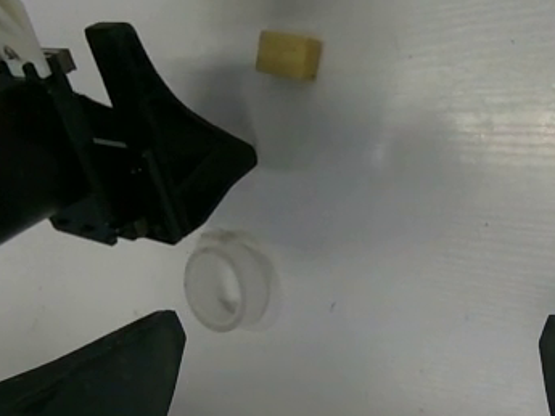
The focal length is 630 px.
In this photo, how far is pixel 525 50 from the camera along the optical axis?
0.267 meters

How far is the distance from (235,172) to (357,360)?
0.397 feet

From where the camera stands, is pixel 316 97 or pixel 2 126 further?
pixel 316 97

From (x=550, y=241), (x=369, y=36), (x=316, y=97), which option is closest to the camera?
(x=550, y=241)

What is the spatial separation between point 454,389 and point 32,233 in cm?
36.3

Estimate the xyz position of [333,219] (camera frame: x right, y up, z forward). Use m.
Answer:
(0.030, -0.006, 0.337)

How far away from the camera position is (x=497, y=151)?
276 mm

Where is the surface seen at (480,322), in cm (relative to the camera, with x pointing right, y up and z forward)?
(9.5, -5.4, 28.5)

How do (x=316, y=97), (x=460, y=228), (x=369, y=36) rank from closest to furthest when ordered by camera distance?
(x=460, y=228), (x=369, y=36), (x=316, y=97)

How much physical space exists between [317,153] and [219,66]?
8.8 cm

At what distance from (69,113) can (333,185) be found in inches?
5.17

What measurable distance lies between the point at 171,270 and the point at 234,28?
157mm

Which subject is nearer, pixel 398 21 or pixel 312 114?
pixel 398 21

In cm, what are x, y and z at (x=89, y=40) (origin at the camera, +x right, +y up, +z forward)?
(-7.5, 6.7, 27.5)

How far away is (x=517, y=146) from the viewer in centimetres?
27.0

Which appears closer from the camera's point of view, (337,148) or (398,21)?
(398,21)

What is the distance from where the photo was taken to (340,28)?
32.9cm

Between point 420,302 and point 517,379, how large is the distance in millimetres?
60

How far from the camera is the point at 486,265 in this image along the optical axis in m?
0.282

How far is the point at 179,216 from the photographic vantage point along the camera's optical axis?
30.4cm

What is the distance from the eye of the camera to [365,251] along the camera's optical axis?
32.5cm

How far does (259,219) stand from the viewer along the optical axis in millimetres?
371

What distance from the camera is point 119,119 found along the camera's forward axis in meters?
0.286
